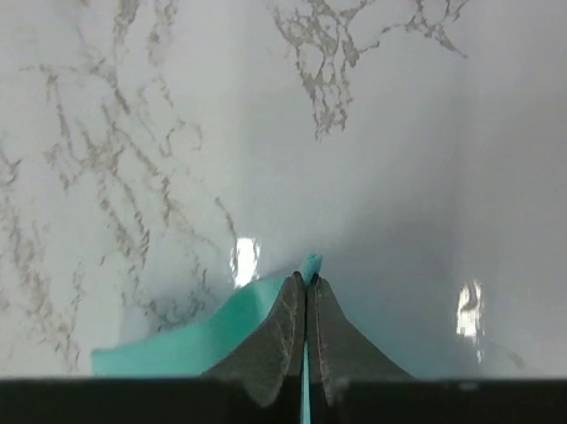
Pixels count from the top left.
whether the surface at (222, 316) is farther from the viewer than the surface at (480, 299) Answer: Yes.
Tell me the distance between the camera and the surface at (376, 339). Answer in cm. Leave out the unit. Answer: 17.5
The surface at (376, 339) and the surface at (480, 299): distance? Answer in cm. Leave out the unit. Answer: 4.0
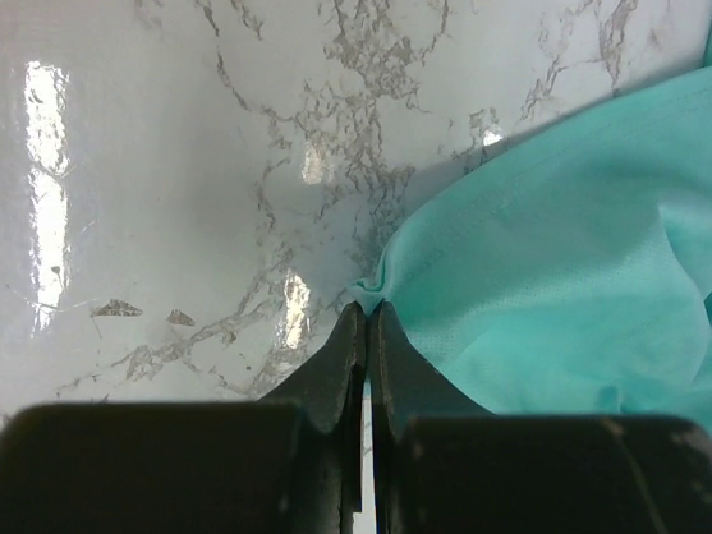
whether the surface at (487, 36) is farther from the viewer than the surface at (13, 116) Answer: Yes.
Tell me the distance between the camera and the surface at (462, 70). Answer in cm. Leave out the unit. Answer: 17.0
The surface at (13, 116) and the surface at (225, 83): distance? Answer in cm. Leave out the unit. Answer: 5.6
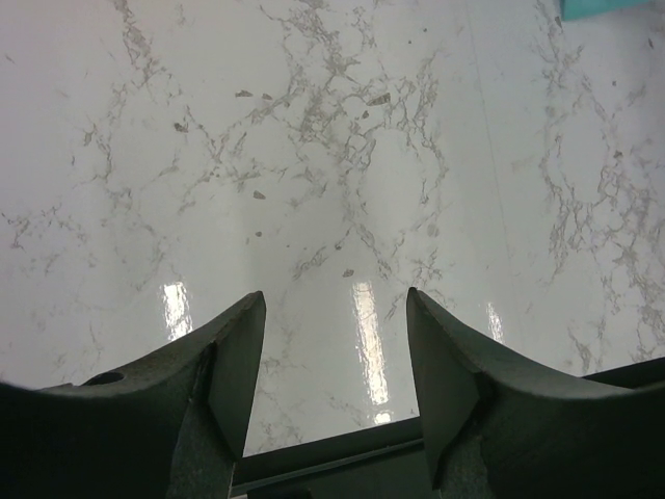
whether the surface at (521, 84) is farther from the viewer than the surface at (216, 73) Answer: Yes.
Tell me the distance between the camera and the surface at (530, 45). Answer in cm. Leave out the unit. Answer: 43.4
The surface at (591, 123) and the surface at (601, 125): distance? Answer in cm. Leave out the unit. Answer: 1.3
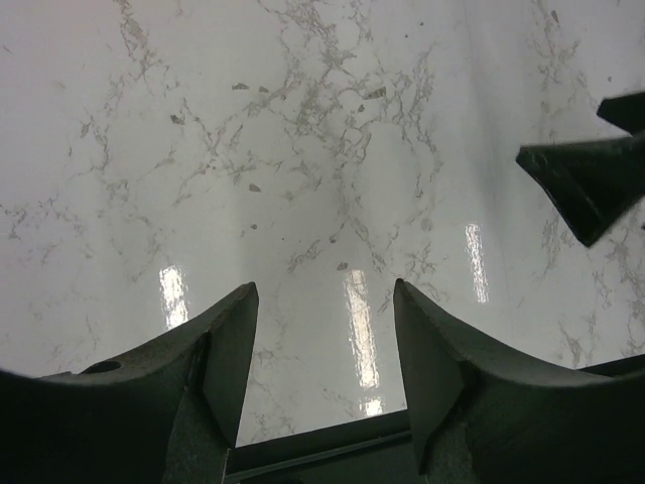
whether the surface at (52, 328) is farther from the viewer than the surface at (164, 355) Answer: Yes.
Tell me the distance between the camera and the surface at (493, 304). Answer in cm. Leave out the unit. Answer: 39.1
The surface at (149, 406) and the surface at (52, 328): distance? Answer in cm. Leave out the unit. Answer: 30.8
